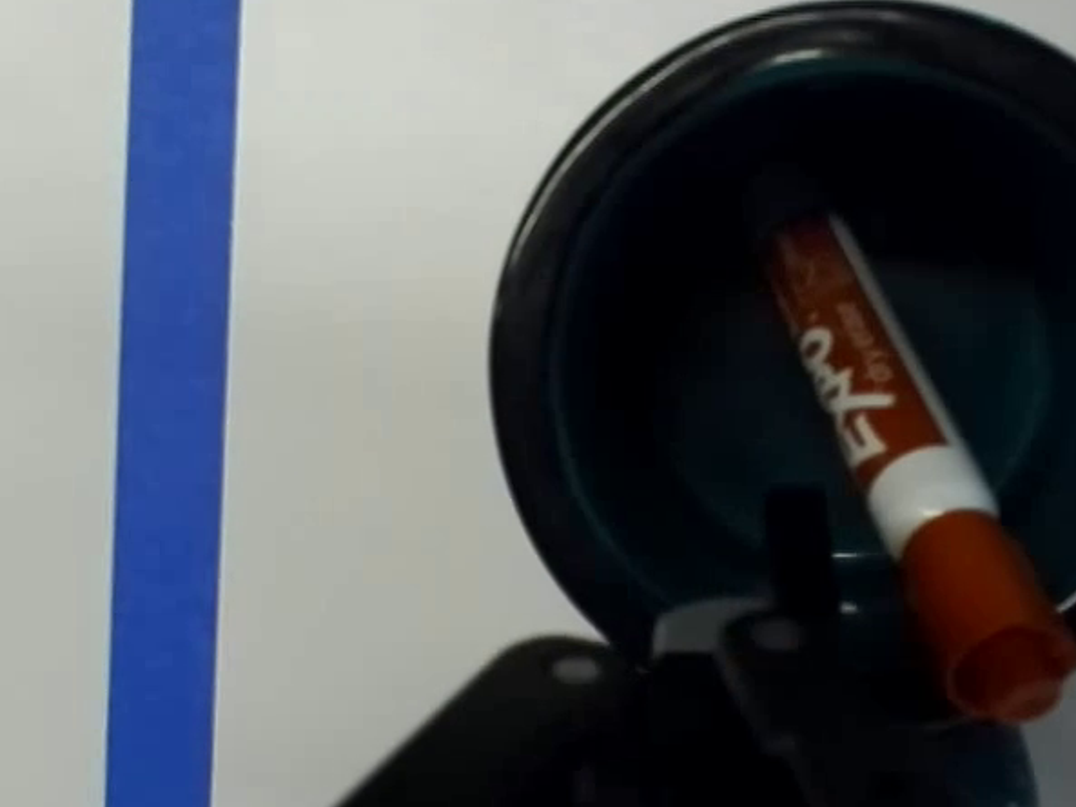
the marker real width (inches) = 0.6
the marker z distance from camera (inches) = 6.5
